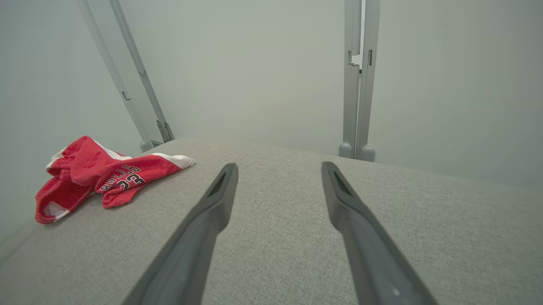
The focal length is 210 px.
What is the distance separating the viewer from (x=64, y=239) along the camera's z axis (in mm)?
285

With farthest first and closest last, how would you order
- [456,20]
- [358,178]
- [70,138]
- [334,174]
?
1. [70,138]
2. [456,20]
3. [358,178]
4. [334,174]

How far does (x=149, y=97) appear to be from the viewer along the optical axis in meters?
1.086

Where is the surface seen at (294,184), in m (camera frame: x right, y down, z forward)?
(0.035, 0.050, 0.308)

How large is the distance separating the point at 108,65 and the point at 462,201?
105.4cm

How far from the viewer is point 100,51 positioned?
28.79 inches

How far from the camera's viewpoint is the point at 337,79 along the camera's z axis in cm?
58.3

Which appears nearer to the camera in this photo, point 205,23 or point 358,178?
point 358,178

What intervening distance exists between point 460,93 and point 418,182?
318 millimetres

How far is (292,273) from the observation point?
192 millimetres

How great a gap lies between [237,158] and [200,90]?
0.618 metres

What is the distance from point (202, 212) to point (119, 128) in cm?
96.0

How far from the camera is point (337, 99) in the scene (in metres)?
0.611

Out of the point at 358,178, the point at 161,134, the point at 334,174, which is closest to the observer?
the point at 334,174

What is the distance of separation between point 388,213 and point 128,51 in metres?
1.205

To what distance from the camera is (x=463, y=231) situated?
0.673 ft

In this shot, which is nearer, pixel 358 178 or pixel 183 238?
pixel 183 238

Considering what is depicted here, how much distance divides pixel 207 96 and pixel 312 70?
49.4cm

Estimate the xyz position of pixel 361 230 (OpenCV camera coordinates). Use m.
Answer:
(0.031, 0.027, 0.071)

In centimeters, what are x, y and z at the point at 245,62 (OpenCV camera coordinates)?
(-8.7, -30.5, 71.5)

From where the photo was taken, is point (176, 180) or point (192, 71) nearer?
point (176, 180)

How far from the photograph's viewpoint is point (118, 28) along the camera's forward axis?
88.7 centimetres

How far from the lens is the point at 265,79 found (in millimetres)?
706
